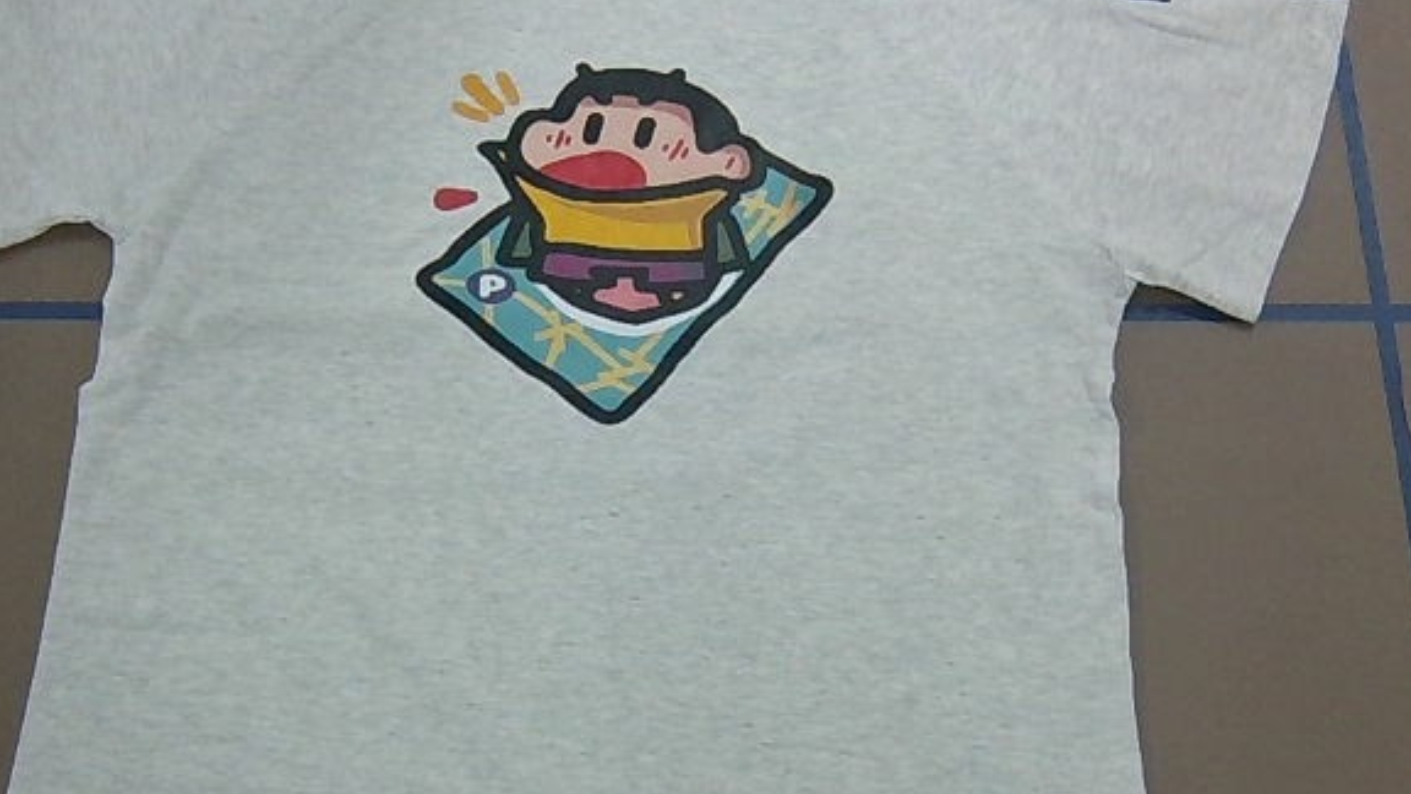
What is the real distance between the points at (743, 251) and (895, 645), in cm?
22.9
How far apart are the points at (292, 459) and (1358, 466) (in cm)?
54.1
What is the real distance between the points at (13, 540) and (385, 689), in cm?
20.6
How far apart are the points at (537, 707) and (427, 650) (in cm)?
6.0
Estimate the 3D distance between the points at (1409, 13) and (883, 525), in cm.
44.5
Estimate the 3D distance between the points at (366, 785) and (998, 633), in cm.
31.2
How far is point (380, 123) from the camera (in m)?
0.934
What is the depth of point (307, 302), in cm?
89.1
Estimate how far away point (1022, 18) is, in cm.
96.6
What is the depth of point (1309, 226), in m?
0.925
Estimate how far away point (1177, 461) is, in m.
0.870
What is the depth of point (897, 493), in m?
0.858
